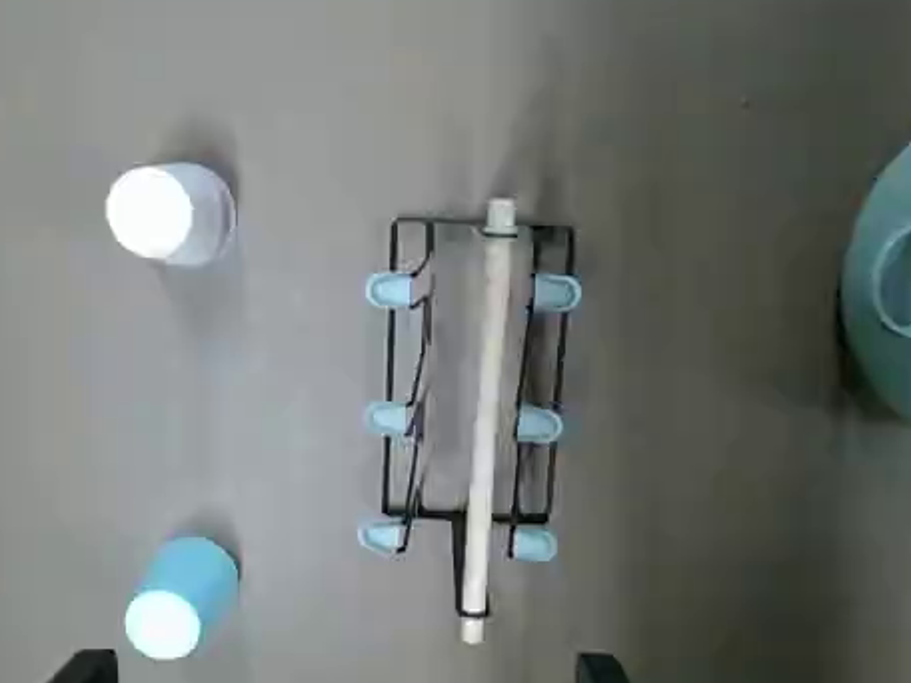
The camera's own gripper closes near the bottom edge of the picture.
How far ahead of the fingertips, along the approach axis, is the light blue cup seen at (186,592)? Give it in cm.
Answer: 39.2
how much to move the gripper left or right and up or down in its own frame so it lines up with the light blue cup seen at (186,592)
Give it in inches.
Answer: left: 5.9, down: 5.2
